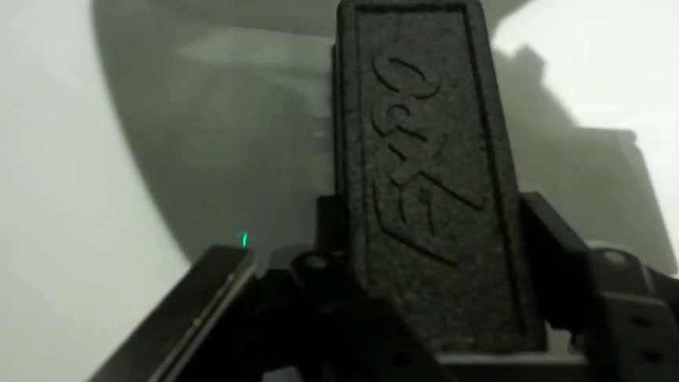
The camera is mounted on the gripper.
Is the black eraser at pixel x=426, y=156 in excess of 40 cm from the lens? Write 1 for yes and 0 for no. 0
How far into the scene is the surface at x=404, y=85, counting from the camera? Use a full sentence. The surface at x=404, y=85 lies at roughly 17.0 cm from the camera.
Out of the surface at x=613, y=349 and the surface at x=309, y=1, which is closer in? Use a full sentence. Comparing the surface at x=613, y=349 and the surface at x=309, y=1, the smaller distance from the camera belongs to the surface at x=613, y=349.
Distance of the surface at x=457, y=242 from the lens? Use a full sentence. The z-distance from the camera to the surface at x=457, y=242 is 14.8 cm.
please estimate depth for the surface at x=118, y=13
Use a full sentence. From the viewpoint of this photo, the surface at x=118, y=13 is 24.5 cm away.
Tell me the distance from the camera to the surface at x=434, y=111. Use a full sentence. The distance between the lens and the surface at x=434, y=111 is 16.6 cm.
Depth to the surface at x=665, y=323, please. Use a full sentence. The surface at x=665, y=323 lies at roughly 9.7 cm from the camera.
